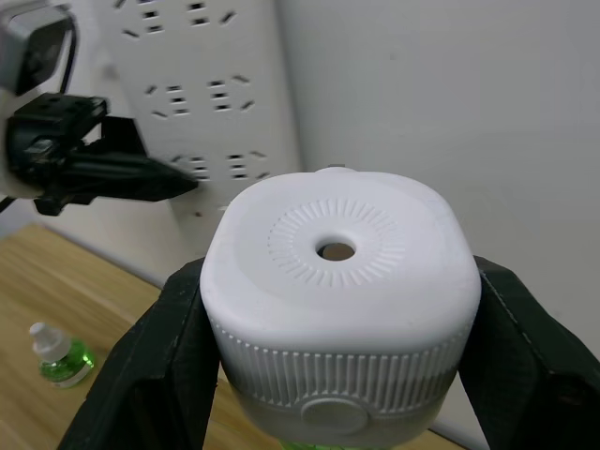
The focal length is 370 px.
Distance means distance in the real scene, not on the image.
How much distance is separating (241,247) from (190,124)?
0.472 feet

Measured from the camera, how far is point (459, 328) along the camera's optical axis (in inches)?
2.53

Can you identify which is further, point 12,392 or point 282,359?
point 12,392

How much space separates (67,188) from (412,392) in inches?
8.01

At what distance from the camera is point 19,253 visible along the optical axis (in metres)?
0.510

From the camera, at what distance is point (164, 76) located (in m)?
0.187

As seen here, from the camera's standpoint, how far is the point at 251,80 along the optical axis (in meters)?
0.180

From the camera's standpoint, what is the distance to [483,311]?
0.073 metres

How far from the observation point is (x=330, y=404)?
0.068m

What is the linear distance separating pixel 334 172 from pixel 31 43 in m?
0.166

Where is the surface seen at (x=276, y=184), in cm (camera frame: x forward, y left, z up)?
(9.6, 0.7, 1.0)

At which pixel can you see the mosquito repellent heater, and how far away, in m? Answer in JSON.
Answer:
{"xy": [336, 299], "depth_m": 0.066}

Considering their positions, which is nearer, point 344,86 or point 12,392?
point 344,86

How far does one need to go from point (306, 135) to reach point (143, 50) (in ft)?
0.310

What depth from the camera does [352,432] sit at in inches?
2.88

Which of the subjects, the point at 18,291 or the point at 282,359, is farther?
the point at 18,291

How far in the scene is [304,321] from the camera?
0.062 meters

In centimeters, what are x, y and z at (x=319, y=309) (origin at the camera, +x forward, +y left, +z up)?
(6.4, -0.3, -1.5)
